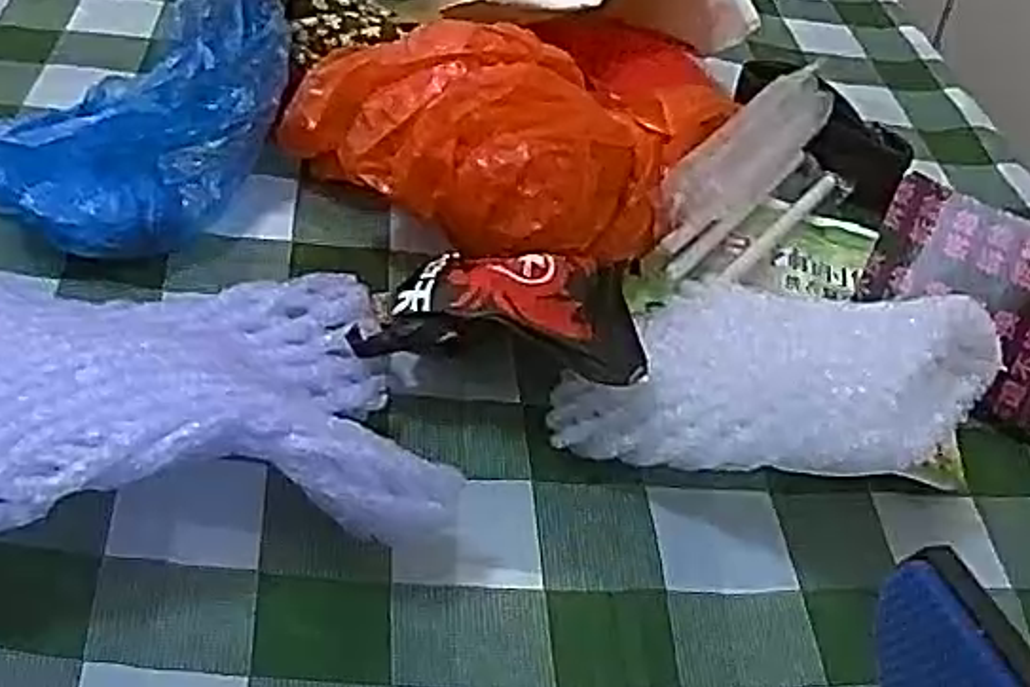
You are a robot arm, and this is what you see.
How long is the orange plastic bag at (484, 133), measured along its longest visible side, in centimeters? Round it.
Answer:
10
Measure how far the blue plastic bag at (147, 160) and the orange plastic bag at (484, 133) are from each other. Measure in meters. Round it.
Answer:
0.09
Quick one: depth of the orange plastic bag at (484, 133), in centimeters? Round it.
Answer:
29
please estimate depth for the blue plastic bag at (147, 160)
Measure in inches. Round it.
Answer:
12
